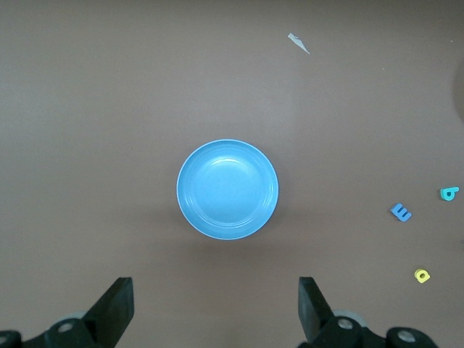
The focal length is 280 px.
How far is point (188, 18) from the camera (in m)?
0.54
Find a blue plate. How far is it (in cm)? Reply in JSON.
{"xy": [228, 185], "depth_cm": 56.2}
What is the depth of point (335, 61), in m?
0.54
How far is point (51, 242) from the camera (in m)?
0.58
